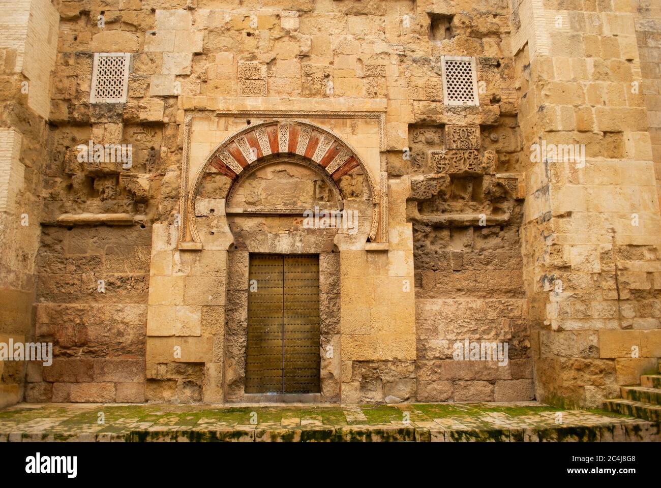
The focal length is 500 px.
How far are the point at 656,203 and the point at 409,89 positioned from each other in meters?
3.44

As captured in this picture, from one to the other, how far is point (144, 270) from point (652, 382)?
6.16 metres

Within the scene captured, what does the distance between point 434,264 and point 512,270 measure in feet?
3.51

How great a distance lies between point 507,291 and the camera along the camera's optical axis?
6.67 meters

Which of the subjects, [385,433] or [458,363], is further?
[458,363]

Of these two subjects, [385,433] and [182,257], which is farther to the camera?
[182,257]

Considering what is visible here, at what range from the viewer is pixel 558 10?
654cm

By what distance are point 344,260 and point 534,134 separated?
297 cm

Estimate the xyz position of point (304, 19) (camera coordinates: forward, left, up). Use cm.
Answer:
(700, 36, 316)

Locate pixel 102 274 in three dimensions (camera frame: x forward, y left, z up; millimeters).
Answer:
(6457, 2961, -393)

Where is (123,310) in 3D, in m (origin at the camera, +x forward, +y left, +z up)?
(6.30, 2.62, -0.85)

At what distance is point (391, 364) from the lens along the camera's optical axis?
6.16 meters

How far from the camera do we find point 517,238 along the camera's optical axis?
22.4ft

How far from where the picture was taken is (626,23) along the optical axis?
6.57 meters

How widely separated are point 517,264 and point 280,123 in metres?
3.72

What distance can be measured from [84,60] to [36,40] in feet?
1.91

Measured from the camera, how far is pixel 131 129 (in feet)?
22.2

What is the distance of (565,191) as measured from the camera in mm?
6066

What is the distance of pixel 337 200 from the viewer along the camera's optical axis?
663 cm

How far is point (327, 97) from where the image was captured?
675cm
